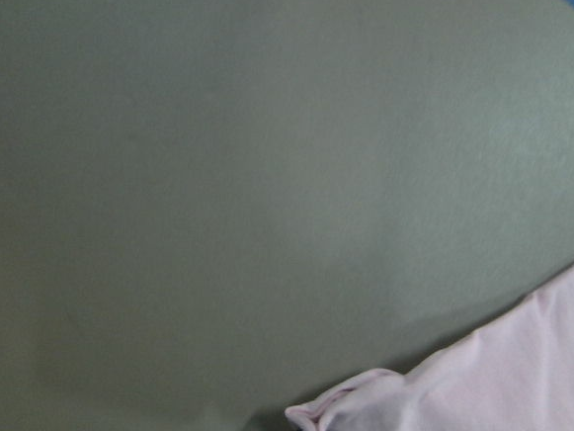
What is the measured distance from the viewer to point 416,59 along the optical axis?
189 mm

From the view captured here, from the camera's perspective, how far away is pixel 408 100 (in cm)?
18.7

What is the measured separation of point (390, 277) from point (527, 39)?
0.12 m

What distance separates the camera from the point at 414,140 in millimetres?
185

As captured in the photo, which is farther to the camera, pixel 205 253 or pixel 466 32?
pixel 466 32

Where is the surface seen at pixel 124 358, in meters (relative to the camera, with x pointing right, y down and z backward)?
(-0.056, 0.050, -0.160)

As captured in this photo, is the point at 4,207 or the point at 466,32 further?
the point at 466,32

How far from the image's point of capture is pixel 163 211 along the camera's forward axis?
0.551ft

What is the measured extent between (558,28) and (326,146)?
0.388 ft

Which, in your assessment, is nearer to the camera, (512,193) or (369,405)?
(369,405)

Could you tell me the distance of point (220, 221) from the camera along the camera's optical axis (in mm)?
170

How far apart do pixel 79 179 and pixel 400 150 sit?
0.12 meters

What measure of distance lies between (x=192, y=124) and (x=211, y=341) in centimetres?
8.1

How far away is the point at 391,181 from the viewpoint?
181mm

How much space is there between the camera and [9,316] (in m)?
0.16

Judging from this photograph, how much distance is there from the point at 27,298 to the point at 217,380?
0.07 m

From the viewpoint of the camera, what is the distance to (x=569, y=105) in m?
0.20

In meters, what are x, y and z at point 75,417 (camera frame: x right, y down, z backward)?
(-0.072, 0.069, -0.155)

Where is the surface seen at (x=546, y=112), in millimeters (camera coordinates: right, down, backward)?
(110, -44, -194)

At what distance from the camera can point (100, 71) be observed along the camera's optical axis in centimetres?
17.2

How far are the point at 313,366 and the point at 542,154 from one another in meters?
0.13
